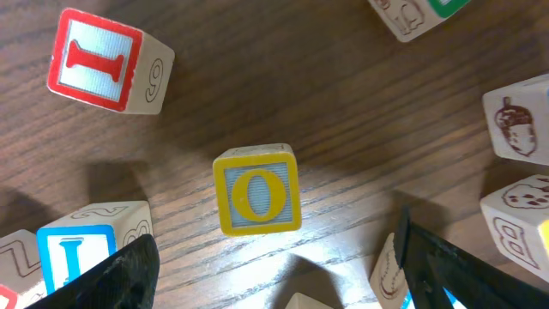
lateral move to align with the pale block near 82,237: Left 7.0 centimeters.
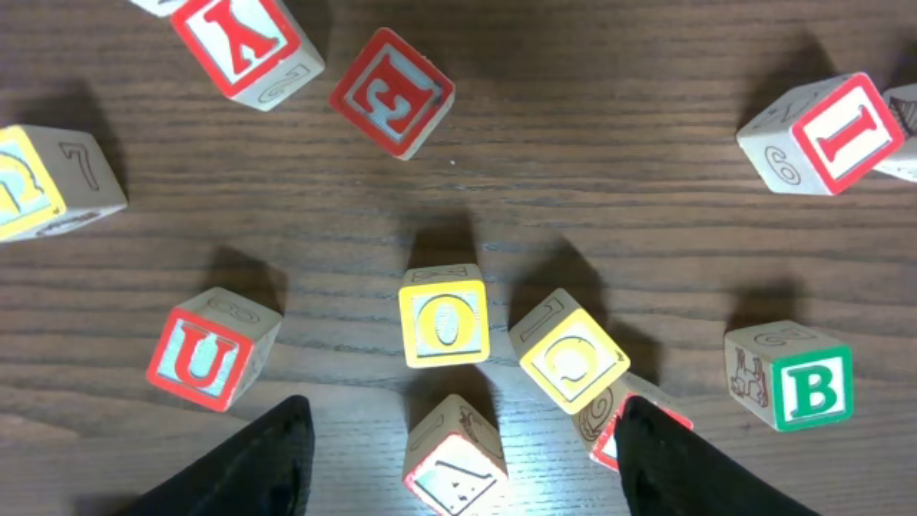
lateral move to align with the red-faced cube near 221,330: Left 8.1 centimeters.
